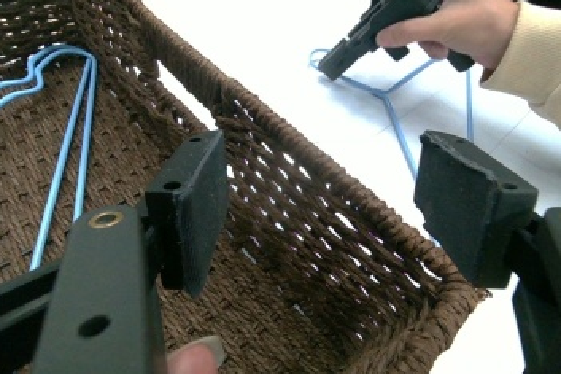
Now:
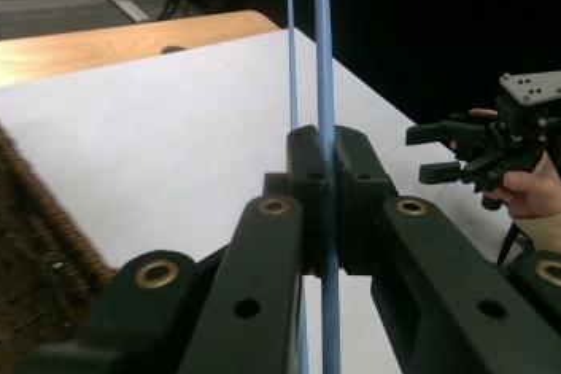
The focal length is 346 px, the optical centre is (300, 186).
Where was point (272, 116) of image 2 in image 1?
hidden
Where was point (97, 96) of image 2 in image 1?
[191, 25]
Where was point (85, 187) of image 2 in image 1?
hidden
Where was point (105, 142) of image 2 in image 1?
hidden
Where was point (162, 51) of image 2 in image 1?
out of view
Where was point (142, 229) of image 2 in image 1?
hidden
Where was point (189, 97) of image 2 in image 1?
[270, 24]
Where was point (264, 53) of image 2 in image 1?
out of view
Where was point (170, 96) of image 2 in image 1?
[253, 23]
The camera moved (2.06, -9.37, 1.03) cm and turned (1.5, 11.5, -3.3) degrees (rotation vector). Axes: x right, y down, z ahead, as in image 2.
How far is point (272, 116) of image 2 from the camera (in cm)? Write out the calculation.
Match in image 1: hidden, so can't triangulate
Depth by eye ≈ 46.2 cm
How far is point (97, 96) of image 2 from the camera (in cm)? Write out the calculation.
Match in image 1: (191, 25)
Lens distortion: small
With the camera's turn undone = (191, 25) rotated by (-1.5, -11.5, 3.3) degrees = (121, 14)
Parallax in y = 14 - 96 = -82 px
Pixels from centre = 14 - 186 = -172 px
Depth = (focal length · move down - pixels from centre · move ahead) / parallax = (346 · (-9.37) - (-172) · 1.03) / (-82) = (-3242.02 - (-177.16)) / (-82) = -3064.86 / (-82) = 37.4 cm
